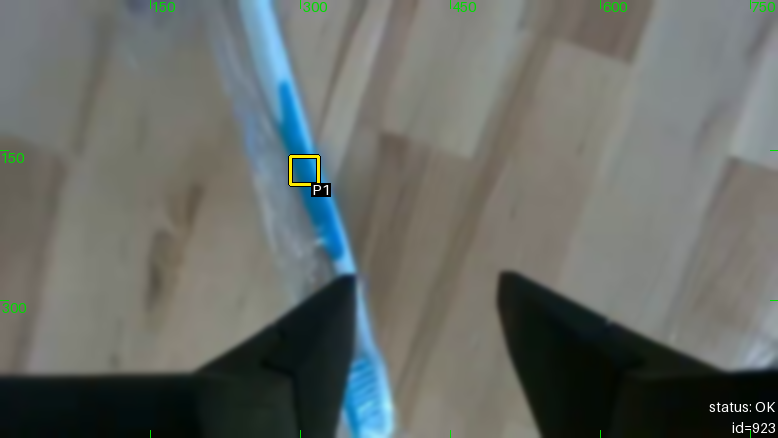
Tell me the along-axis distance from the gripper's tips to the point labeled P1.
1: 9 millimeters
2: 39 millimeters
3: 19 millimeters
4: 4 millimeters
2: 39 millimeters

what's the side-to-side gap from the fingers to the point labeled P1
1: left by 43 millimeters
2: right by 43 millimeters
1: left by 43 millimeters

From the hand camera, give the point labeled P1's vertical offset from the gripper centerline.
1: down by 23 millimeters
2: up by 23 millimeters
2: up by 23 millimeters

